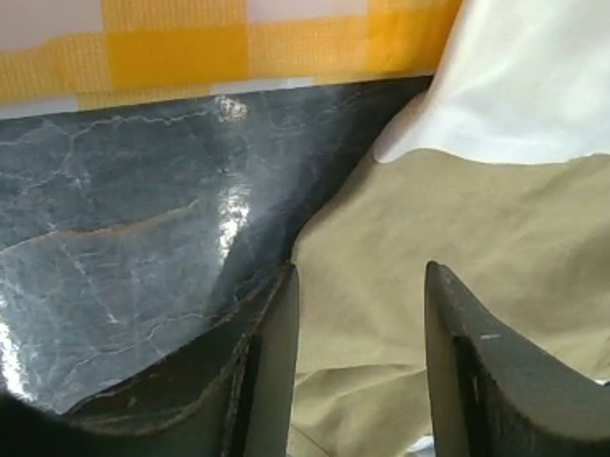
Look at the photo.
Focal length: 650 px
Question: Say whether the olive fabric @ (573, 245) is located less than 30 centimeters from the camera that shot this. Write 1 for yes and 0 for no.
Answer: 1

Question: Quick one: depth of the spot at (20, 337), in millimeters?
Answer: 167 millimeters.

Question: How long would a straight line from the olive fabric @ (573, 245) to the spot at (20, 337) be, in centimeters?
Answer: 18.8 centimeters.

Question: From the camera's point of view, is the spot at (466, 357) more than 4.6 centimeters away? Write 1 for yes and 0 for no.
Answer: 1

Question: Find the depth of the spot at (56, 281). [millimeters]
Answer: 159 millimeters.

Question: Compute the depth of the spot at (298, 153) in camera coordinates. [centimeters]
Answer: 16.2 centimeters.

